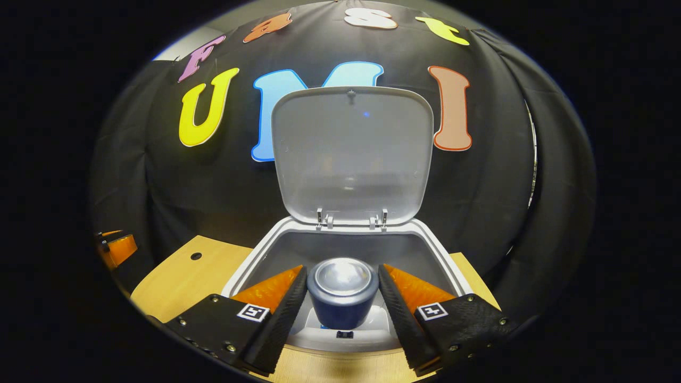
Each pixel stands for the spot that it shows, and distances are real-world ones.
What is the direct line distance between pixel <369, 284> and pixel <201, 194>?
63.7 centimetres.
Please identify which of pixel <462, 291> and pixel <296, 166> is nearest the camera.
Pixel <462, 291>.
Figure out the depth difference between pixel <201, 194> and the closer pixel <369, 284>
33.9 centimetres.
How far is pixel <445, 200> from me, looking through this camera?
42.9 centimetres.
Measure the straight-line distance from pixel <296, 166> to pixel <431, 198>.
38.3 centimetres.
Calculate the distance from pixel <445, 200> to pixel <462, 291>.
40.0 centimetres.
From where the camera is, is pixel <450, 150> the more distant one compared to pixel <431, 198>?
No.
